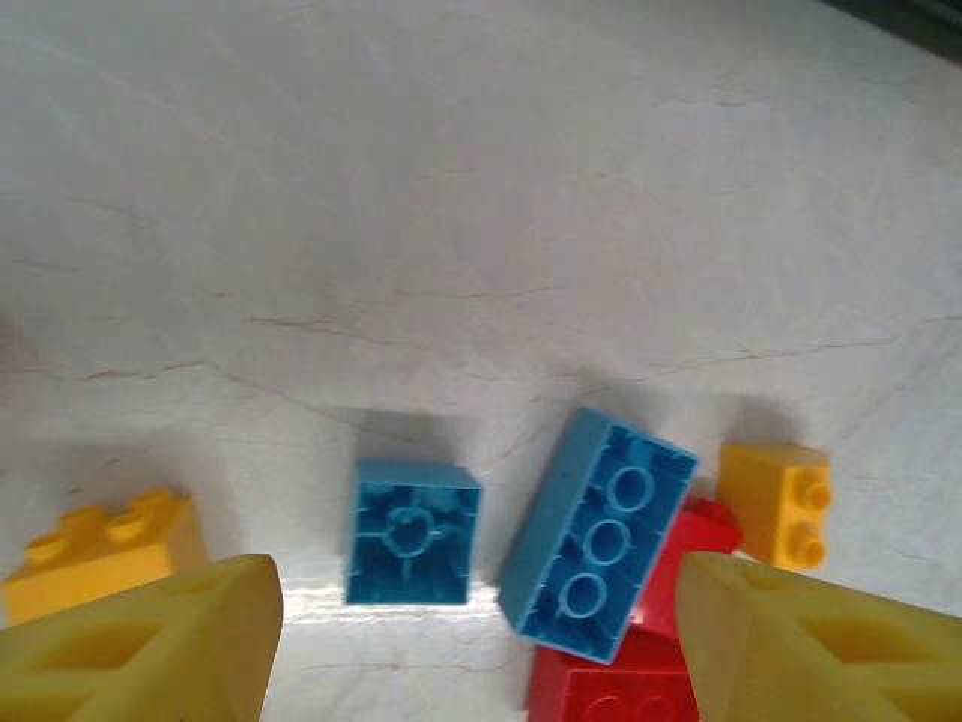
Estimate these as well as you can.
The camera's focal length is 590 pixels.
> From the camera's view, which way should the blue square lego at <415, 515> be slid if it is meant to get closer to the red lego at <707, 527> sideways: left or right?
right
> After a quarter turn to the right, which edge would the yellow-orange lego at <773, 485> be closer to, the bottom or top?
bottom
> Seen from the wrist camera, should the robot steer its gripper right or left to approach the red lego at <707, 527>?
right
